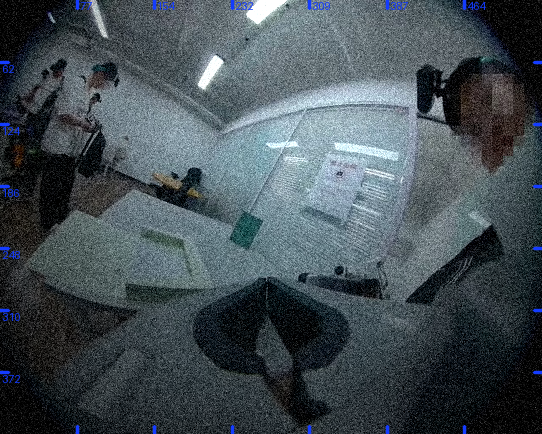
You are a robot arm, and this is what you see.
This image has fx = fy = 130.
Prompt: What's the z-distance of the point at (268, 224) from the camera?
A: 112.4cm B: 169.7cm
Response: A

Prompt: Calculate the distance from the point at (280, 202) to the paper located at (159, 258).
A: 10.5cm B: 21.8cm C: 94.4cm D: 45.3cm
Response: C

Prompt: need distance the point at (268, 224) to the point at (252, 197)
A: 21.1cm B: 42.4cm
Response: B

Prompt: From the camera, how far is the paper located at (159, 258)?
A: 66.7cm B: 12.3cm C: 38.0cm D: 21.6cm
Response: C

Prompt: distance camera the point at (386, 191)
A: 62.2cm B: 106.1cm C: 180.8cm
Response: A

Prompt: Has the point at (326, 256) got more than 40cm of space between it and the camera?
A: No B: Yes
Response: B

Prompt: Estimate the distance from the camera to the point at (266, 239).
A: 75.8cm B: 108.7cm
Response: B

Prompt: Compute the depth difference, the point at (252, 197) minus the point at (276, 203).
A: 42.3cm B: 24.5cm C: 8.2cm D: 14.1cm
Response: B

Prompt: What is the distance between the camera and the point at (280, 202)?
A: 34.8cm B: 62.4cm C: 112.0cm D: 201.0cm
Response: C

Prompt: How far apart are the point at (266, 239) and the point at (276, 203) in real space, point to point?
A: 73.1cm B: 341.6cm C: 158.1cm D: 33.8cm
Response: D

